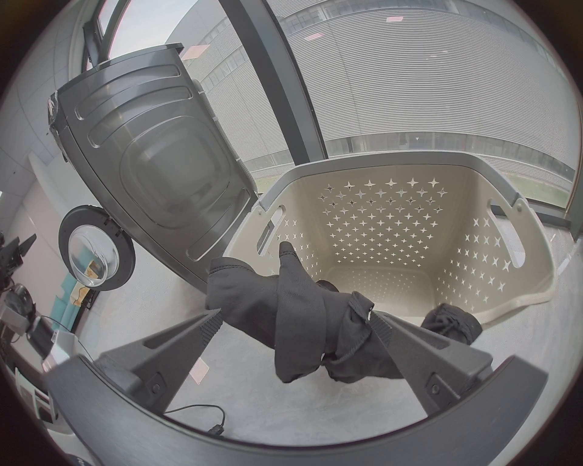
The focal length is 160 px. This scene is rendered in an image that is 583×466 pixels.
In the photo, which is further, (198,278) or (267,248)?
(198,278)

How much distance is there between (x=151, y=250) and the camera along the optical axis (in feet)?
0.968

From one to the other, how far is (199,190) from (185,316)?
58.4 cm

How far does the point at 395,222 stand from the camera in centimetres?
31.1

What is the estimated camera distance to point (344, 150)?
1.967ft

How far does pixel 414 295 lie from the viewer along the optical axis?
34.4 centimetres

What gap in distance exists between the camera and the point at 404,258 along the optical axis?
372 mm

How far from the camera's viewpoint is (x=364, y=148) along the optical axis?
0.556m

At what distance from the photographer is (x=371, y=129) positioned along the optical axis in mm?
486

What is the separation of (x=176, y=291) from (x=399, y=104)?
1.316m

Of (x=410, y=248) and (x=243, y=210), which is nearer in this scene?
(x=410, y=248)

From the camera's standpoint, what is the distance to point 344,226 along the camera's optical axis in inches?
14.80

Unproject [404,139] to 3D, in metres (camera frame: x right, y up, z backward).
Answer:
(0.416, 0.344, -0.453)

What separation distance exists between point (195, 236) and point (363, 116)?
685mm

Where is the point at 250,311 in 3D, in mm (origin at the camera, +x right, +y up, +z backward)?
(-37, -70, -128)

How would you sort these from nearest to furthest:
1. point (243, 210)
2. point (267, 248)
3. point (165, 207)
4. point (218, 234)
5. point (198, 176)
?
point (267, 248) < point (165, 207) < point (198, 176) < point (218, 234) < point (243, 210)

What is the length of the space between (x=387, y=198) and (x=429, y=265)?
238 mm

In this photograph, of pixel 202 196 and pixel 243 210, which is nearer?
pixel 202 196

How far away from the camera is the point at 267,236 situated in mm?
275

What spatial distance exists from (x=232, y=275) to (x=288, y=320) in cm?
7.4

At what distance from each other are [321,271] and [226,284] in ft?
1.169

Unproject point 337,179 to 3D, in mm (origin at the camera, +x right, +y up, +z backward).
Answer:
(90, 105, -295)

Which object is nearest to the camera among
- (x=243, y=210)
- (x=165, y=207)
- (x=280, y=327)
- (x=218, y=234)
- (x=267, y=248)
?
(x=280, y=327)
